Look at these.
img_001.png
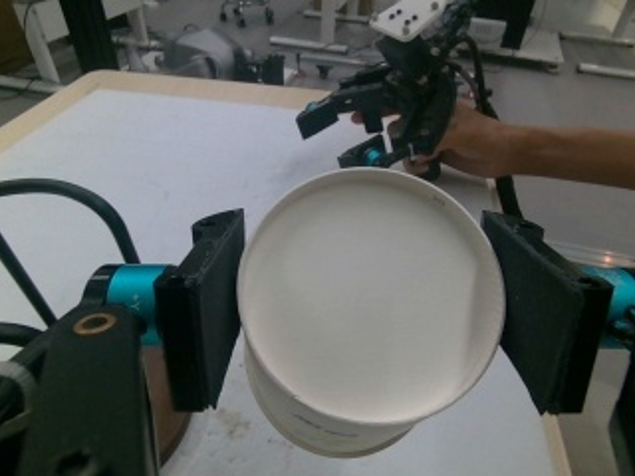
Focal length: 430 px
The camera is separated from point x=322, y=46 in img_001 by 9.0 feet.
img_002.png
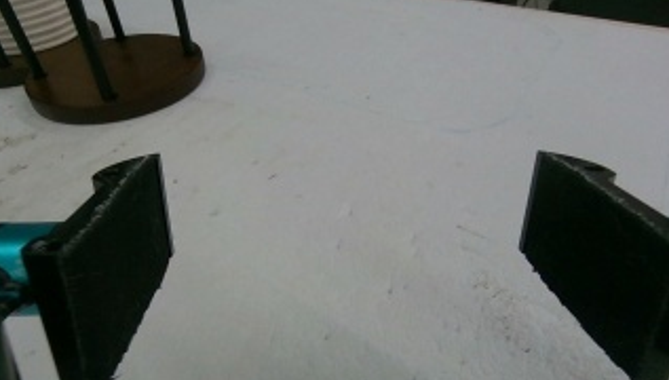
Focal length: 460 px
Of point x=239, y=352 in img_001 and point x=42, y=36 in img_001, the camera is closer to point x=239, y=352 in img_001.
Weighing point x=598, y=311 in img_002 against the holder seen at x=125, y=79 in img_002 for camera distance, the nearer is point x=598, y=311 in img_002.
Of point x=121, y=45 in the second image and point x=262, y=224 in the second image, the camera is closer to point x=262, y=224 in the second image.
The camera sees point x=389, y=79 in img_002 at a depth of 0.9 feet.
